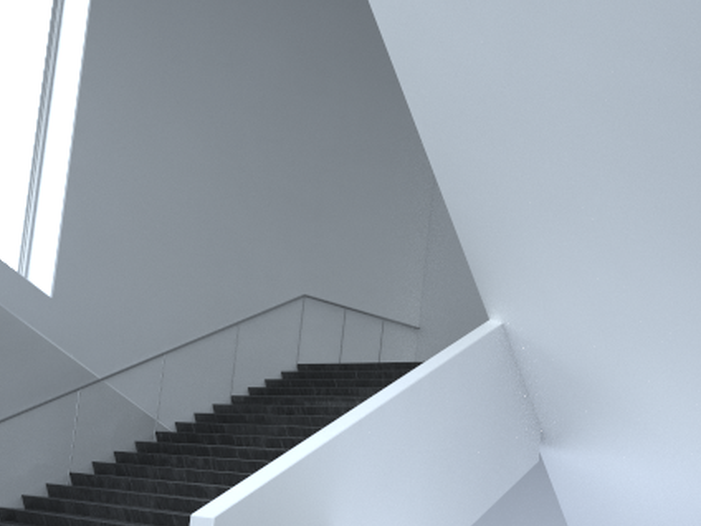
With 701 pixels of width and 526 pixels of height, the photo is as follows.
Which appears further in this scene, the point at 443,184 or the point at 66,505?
the point at 66,505

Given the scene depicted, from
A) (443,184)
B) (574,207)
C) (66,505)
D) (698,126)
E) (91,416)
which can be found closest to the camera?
(698,126)

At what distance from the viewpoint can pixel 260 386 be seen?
73.8 feet

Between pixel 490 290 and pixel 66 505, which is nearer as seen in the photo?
pixel 490 290

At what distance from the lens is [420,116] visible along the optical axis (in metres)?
15.0

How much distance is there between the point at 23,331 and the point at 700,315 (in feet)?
29.6

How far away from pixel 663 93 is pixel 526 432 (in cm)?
685

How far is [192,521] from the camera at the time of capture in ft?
38.1

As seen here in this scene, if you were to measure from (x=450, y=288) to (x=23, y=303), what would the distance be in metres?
9.01

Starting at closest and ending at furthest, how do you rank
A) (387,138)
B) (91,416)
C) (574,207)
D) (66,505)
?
(574,207), (66,505), (91,416), (387,138)

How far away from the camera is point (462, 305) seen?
25290mm

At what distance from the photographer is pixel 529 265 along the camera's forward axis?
1541 centimetres

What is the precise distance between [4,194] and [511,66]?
8592mm

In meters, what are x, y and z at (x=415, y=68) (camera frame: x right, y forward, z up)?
(0.65, 14.39, 1.89)

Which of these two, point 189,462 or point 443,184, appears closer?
point 443,184

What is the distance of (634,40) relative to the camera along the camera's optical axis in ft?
37.9

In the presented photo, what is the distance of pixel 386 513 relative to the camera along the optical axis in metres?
14.2

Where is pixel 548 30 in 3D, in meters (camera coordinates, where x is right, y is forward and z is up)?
(1.66, 12.32, 1.94)

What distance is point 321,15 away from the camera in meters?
23.8

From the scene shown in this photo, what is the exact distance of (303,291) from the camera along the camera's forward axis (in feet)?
76.7

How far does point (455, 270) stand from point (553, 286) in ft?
33.7

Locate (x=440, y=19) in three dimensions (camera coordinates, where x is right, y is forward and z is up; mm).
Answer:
(828, 13450, 2213)

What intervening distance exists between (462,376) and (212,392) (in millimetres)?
6621
